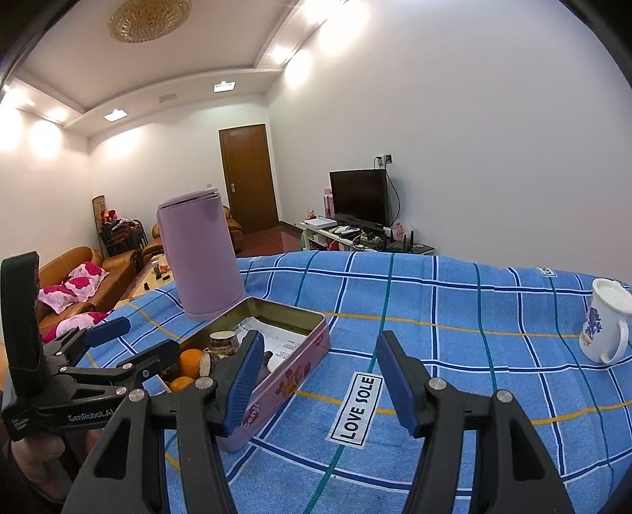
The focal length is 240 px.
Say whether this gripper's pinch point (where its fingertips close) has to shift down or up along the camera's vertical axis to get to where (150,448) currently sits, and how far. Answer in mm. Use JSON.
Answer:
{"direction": "down", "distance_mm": 21}

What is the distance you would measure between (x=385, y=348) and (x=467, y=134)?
1467 millimetres

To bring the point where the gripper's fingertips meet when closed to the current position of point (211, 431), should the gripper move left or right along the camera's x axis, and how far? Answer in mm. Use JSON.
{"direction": "left", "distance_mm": 37}

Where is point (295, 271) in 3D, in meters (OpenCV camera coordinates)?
(-0.046, -0.001, 0.463)

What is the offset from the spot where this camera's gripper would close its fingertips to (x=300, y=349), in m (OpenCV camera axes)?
(-0.022, 0.048, 0.126)

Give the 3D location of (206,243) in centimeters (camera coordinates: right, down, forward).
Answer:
(-19.1, -4.9, 37.7)

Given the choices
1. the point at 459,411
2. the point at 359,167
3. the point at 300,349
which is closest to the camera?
the point at 459,411

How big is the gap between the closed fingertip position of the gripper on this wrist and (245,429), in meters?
0.145

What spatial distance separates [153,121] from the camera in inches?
113.69

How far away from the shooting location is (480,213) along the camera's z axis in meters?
1.130

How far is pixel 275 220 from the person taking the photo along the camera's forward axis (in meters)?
4.516

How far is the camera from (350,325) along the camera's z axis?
0.354 metres

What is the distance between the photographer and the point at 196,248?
1.212 feet

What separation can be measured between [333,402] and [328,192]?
8.047 feet

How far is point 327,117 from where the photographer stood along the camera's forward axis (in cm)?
220.0

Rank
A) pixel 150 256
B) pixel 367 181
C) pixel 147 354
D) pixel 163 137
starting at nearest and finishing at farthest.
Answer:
pixel 147 354, pixel 367 181, pixel 150 256, pixel 163 137

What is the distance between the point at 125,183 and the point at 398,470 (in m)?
4.778

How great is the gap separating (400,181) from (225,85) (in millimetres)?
3426

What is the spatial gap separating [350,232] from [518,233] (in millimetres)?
1318

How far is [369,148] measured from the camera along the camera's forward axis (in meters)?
1.828

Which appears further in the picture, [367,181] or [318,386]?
[367,181]

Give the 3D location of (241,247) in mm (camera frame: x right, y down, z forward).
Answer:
(-1152, -374, 3475)

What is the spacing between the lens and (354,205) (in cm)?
204.8

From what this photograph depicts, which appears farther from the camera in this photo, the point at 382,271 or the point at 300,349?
the point at 382,271

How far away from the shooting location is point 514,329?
271 mm

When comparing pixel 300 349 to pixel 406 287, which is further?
pixel 406 287

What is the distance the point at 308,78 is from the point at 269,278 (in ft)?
9.721
